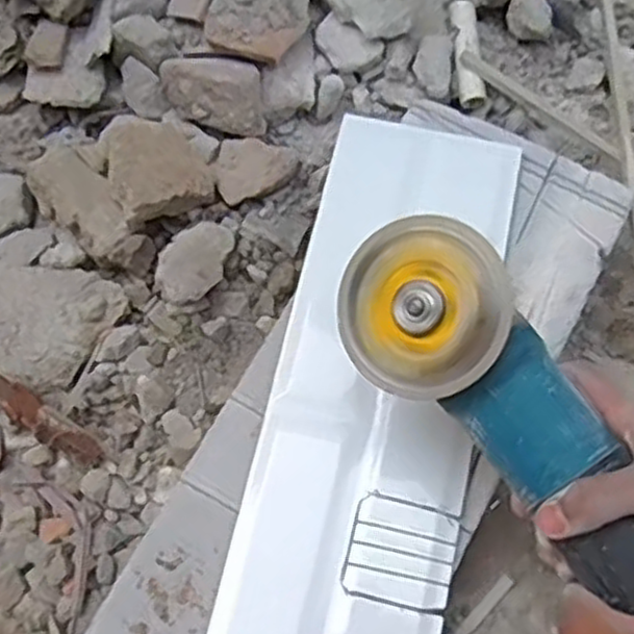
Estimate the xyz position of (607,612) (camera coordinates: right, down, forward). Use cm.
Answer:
(15.3, 15.6, 39.3)

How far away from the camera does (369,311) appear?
1.437 ft

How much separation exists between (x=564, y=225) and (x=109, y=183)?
362 millimetres

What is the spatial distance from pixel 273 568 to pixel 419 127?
364mm

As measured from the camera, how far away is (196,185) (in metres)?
0.628

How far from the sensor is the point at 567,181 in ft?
2.056

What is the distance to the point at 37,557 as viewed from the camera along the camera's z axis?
588 mm

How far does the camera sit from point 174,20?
2.176ft

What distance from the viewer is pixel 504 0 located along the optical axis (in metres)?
0.681

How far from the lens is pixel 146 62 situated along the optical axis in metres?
0.652

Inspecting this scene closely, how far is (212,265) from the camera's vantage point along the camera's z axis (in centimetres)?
62.1

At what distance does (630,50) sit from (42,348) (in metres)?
0.557

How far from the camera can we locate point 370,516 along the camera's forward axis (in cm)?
51.7

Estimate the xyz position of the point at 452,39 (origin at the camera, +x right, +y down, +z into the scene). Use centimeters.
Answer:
(11.7, -23.5, 67.8)

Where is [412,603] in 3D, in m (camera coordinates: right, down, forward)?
(0.063, 0.190, 0.497)

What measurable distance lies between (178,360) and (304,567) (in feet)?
0.675

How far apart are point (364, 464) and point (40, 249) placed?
0.340 meters
